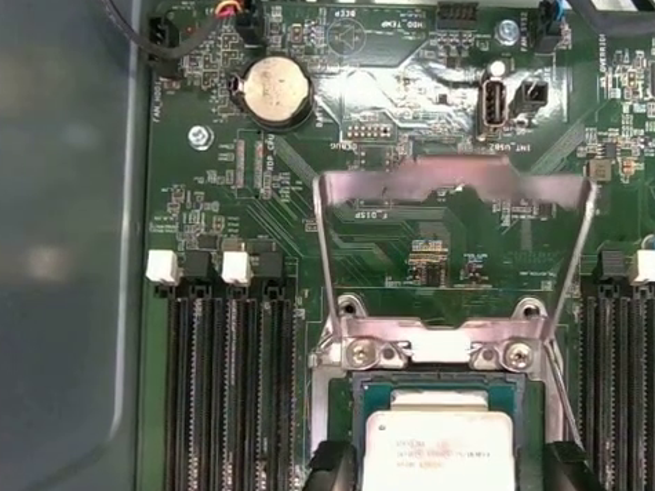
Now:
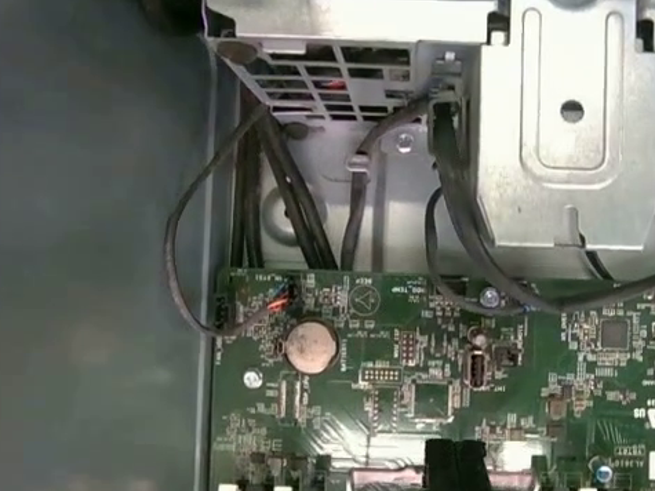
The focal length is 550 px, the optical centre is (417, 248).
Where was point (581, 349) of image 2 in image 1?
[626, 98]
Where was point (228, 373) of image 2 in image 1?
[169, 131]
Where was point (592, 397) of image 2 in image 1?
[642, 159]
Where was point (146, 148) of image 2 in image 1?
out of view
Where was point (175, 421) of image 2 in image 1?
[87, 151]
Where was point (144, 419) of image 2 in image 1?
[24, 91]
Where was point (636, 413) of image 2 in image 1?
out of view
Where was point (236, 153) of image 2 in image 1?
out of view
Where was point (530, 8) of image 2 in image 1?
out of view
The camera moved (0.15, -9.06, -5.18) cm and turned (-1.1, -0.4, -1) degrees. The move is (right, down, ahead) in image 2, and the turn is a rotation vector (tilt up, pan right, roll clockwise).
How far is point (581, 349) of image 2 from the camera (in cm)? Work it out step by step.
In image 1: (626, 98)
Lens distortion: small
Without the rotation = (626, 98) rotated by (1.1, 0.4, 1) degrees = (634, 90)
Parallax in y = 90 - 349 = -259 px
Pixels from centre = 90 - 248 = -158 px
Depth = (focal length · move down - pixels from centre · move ahead) / parallax = (550 · (-9.06) - (-158) · (-5.18)) / (-259) = (-4983 - 818.44) / (-259) = -5801.44 / (-259) = 22.4 cm
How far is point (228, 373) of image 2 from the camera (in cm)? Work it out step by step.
In image 1: (169, 131)
Lens distortion: small
Without the rotation = (169, 131) rotated by (1.1, 0.4, 1) degrees = (175, 116)
Parallax in y = 116 - 373 = -257 px
Pixels from centre = 116 - 248 = -132 px
Depth = (focal length · move down - pixels from centre · move ahead) / parallax = (550 · (-9.06) - (-132) · (-5.18)) / (-257) = (-4983 - 683.76) / (-257) = -5666.76 / (-257) = 22.0 cm
